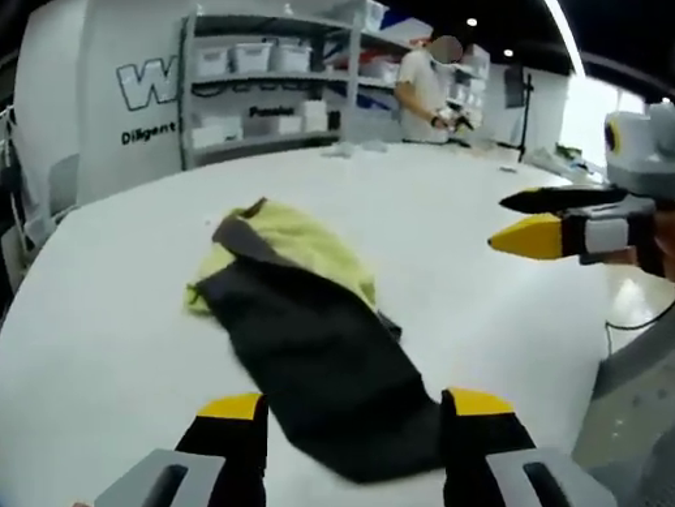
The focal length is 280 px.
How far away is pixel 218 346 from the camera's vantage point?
23.2cm

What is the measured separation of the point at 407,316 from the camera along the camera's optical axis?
27.3 centimetres

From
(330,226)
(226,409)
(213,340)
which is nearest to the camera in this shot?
(226,409)

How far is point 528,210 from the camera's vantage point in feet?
0.759

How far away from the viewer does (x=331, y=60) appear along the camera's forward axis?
8.583 ft

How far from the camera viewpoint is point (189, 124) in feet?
5.368

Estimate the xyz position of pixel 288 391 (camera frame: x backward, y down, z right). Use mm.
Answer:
(-186, 102, -38)

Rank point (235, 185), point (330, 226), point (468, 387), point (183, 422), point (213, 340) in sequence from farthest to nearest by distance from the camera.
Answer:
point (235, 185)
point (330, 226)
point (213, 340)
point (468, 387)
point (183, 422)

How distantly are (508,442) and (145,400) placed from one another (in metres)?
0.252

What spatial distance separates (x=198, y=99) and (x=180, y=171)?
692 mm

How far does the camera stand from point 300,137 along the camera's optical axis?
228.2 cm

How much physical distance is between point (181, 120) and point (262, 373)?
2.635 metres

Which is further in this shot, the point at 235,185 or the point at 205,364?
the point at 235,185

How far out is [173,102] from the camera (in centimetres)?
190.2

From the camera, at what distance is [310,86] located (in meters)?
2.683

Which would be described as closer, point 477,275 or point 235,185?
point 477,275

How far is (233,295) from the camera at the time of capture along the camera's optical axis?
0.850 feet

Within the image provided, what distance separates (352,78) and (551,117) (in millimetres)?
4319

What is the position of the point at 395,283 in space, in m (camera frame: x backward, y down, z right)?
(-0.321, 0.035, 0.068)

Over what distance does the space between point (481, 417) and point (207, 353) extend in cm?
22.9

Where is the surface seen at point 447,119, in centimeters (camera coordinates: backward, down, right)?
(-135.1, -77.1, 60.7)

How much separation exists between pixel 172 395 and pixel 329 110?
3001 mm

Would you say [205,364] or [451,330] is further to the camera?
[451,330]
